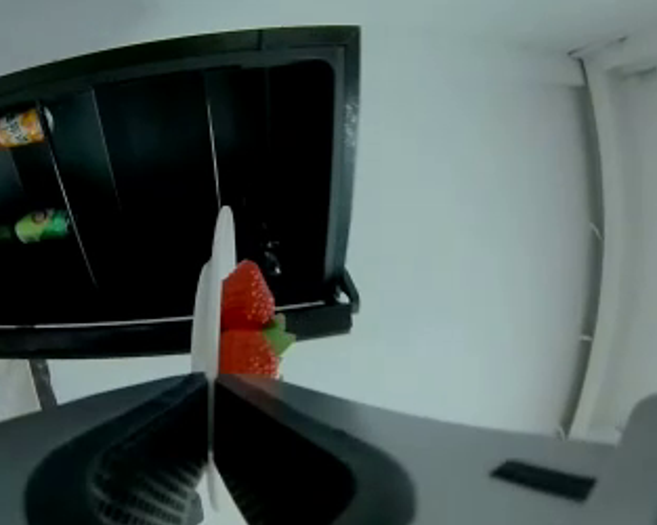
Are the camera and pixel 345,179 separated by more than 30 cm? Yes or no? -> Yes
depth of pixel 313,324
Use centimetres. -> 45.2 cm
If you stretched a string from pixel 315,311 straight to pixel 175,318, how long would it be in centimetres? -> 19.8 cm
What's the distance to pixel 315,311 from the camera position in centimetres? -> 45.5 cm
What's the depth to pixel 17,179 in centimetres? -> 37.3 cm
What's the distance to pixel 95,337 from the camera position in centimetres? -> 36.4 cm
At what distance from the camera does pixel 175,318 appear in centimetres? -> 40.5 cm
